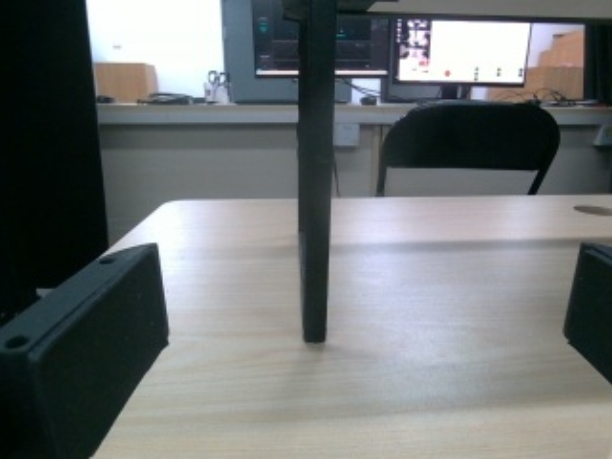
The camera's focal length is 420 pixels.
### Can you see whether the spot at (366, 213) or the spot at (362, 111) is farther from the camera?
spot at (362, 111)

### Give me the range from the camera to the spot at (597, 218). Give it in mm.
505

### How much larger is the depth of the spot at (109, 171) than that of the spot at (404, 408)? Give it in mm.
1353

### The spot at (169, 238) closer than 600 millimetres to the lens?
yes

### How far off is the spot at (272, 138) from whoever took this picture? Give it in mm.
1557

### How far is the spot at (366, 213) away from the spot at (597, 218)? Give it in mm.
291

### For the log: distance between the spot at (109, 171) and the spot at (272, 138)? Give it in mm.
605

